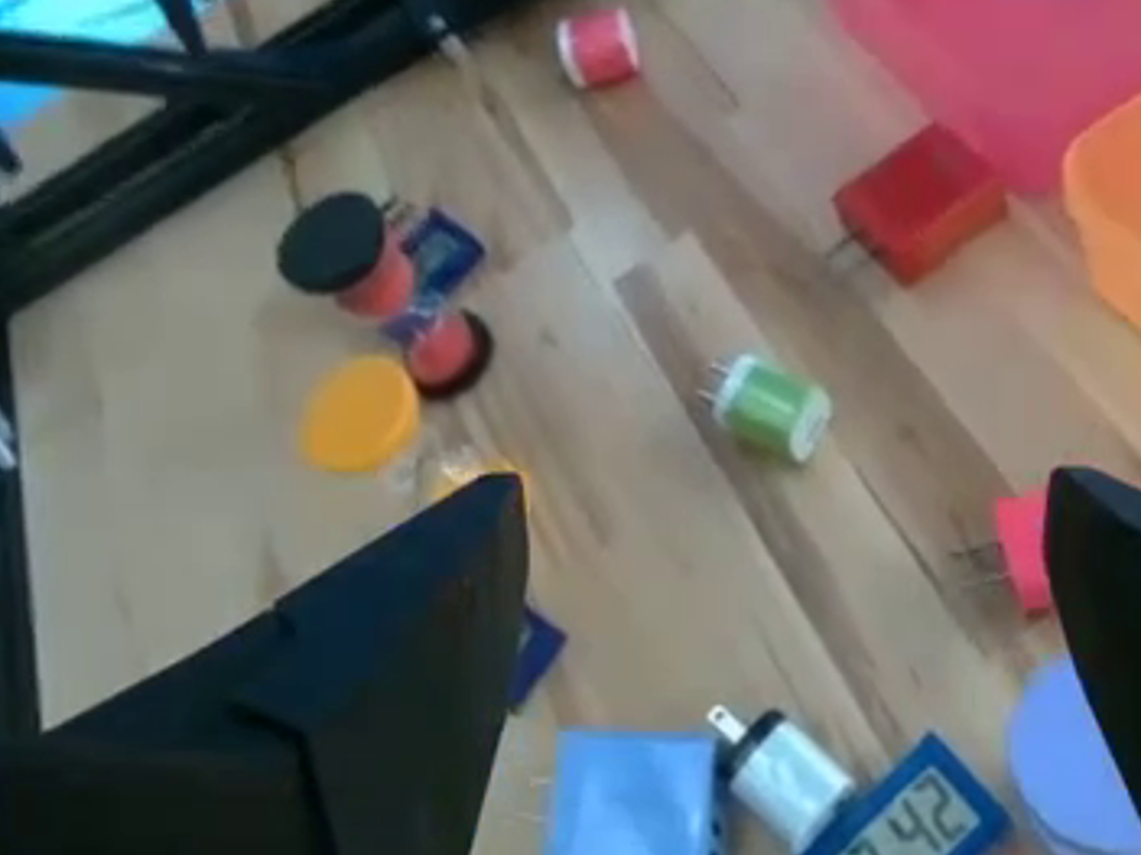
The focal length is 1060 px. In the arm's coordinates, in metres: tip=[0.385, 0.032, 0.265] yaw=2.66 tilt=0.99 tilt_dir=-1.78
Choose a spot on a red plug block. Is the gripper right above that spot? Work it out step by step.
Red plug block: pixel (921, 203)
Where the gripper would land: (1027, 788)
Error right in the picture ≈ -0.014 m
Error up in the picture ≈ 0.233 m
Picture right, in the arm's axes = (cos(yaw), sin(yaw)) = (cos(2.66), sin(2.66)) = (-0.886, 0.463)
Picture up, in the arm's axes = (-sin(yaw), cos(yaw)) = (-0.463, -0.886)
Move = error right · picture right + error up · picture up = -0.014 · (-0.886, 0.463) + 0.233 · (-0.463, -0.886) = (-0.095, -0.213) m
New position = tip + move = (0.385, 0.032) + (-0.095, -0.213) = (0.290, -0.181) m
Distance to move = √((-0.095)² + (-0.213)²) = 0.233 m
Lined up (within 0.02 m)? 0.233 ≥ 0.02, so no
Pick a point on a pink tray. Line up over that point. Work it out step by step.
Pink tray: pixel (1022, 24)
Where the gripper would land: (1027, 788)
Error right in the picture ≈ 0.040 m
Error up in the picture ≈ 0.344 m
Picture right, in the arm's axes = (cos(yaw), sin(yaw)) = (cos(2.66), sin(2.66)) = (-0.886, 0.463)
Picture up, in the arm's axes = (-sin(yaw), cos(yaw)) = (-0.463, -0.886)
Move = error right · picture right + error up · picture up = 0.040 · (-0.886, 0.463) + 0.344 · (-0.463, -0.886) = (-0.195, -0.286) m
New position = tip + move = (0.385, 0.032) + (-0.195, -0.286) = (0.190, -0.254) m
Distance to move = √((-0.195)² + (-0.286)²) = 0.346 m
Lined up before the move (within 0.02 m)? 0.346 ≥ 0.02, so no
